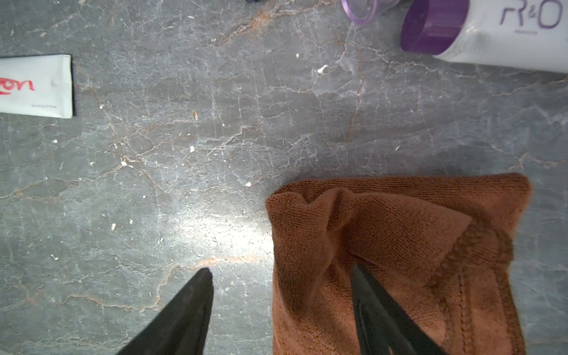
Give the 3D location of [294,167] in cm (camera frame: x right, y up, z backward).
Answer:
(1.1, 0.4, -15.0)

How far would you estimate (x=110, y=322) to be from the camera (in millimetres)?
187

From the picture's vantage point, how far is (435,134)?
0.135m

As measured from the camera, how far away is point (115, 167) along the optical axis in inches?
6.79

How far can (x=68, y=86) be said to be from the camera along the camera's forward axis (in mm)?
170

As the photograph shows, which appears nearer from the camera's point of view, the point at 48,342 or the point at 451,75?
the point at 451,75

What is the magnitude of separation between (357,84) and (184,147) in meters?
0.139

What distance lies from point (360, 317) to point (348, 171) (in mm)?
84

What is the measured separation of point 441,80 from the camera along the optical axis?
0.132 m

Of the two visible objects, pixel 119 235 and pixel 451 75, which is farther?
pixel 119 235

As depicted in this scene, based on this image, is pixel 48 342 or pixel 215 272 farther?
pixel 48 342

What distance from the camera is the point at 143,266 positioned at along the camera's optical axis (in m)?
0.177

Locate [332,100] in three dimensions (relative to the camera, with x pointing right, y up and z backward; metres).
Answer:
(0.038, 0.049, -0.142)

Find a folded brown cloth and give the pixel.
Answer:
(399, 245)

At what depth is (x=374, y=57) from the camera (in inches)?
5.36

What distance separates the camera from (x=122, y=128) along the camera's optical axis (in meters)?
0.168

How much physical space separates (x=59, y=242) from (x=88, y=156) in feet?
0.284

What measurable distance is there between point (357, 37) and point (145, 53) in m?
0.163
